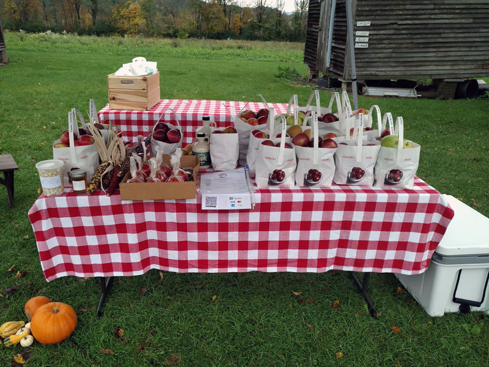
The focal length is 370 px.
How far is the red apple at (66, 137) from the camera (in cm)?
248.0
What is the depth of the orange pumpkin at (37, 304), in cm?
266.8
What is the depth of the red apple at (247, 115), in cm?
323.8
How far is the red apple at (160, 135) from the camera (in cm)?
284.2
